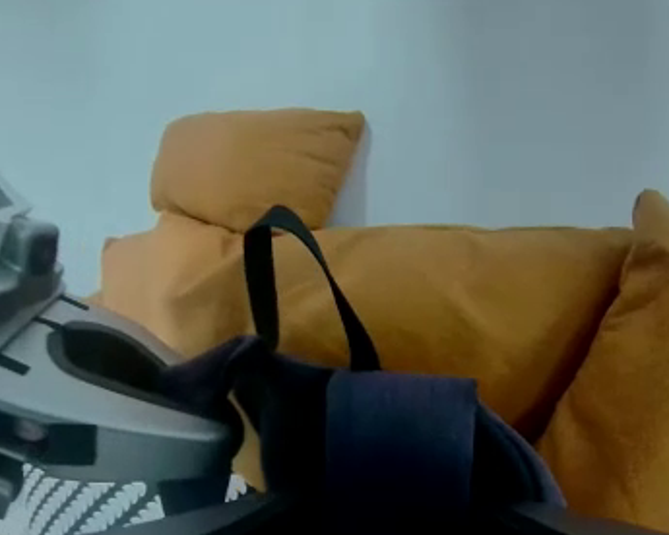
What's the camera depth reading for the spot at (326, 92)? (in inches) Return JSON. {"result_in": 13.8}
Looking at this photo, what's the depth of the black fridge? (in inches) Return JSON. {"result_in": null}
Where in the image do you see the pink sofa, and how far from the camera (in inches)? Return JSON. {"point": null, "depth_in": null}
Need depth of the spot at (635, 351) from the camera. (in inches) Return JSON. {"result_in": 3.1}
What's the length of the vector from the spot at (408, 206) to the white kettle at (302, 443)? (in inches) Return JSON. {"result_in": null}
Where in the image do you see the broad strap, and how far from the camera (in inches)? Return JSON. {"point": [396, 470], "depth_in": 2.5}
